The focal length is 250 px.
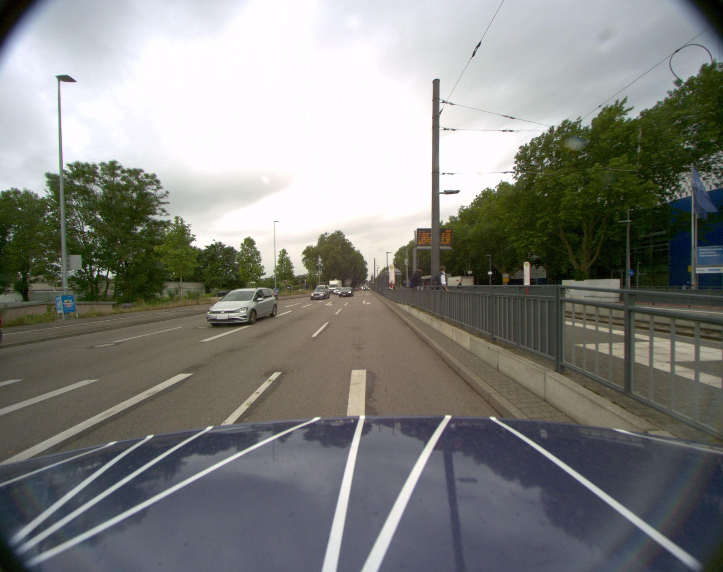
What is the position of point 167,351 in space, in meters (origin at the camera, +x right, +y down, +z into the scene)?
(-5.38, 1.73, 6.98)

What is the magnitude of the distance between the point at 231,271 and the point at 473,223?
64436mm

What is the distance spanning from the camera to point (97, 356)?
22.0ft

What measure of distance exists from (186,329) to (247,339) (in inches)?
179

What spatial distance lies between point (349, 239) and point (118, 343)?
71.6 metres

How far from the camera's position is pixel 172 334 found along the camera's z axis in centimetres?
986

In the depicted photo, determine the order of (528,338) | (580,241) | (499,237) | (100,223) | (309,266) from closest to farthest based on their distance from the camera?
1. (528,338)
2. (100,223)
3. (580,241)
4. (499,237)
5. (309,266)

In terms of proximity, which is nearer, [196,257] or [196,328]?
[196,328]

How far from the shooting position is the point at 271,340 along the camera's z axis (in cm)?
800

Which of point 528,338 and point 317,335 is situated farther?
point 317,335

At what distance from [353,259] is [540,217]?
55.1m

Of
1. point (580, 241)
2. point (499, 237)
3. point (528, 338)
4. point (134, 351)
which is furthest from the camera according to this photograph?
point (499, 237)

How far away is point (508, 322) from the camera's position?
3.68 m

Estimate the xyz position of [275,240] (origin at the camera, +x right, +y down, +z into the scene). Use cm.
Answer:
(-1407, -785, 4094)

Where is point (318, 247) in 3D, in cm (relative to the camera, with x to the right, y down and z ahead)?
(-1307, -1217, 7513)

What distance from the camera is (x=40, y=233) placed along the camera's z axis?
2649 centimetres

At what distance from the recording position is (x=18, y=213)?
81.4ft

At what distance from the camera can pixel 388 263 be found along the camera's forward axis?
25610mm

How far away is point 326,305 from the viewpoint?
2073cm

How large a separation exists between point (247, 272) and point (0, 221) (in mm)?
22789

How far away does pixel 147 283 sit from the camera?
31.0 meters

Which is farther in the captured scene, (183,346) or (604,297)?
(604,297)

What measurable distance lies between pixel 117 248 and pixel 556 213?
165 feet
